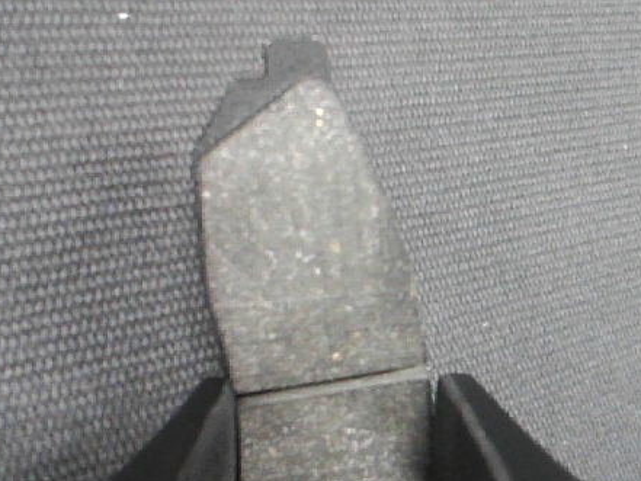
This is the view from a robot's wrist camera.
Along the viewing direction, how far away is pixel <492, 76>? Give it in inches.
7.6 inches
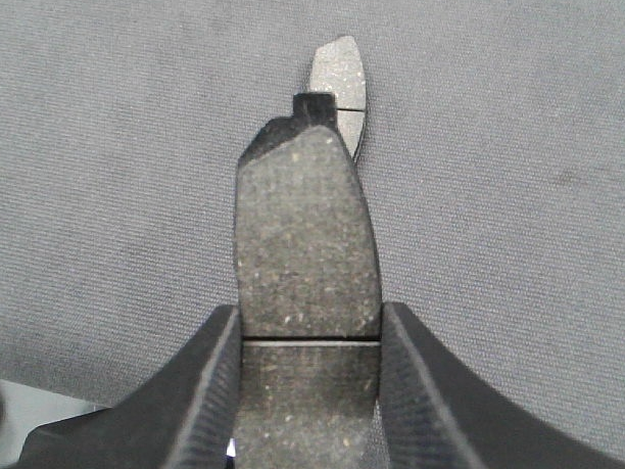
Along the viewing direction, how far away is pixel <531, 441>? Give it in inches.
2.7 inches
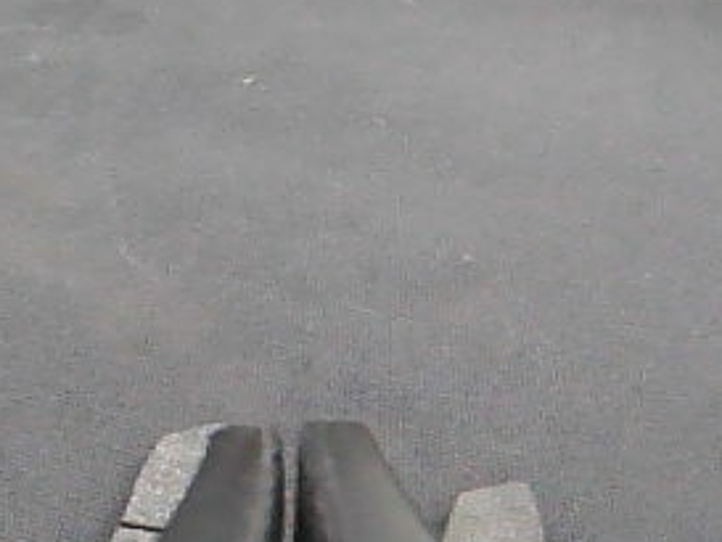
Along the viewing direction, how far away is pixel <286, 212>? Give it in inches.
22.5 inches
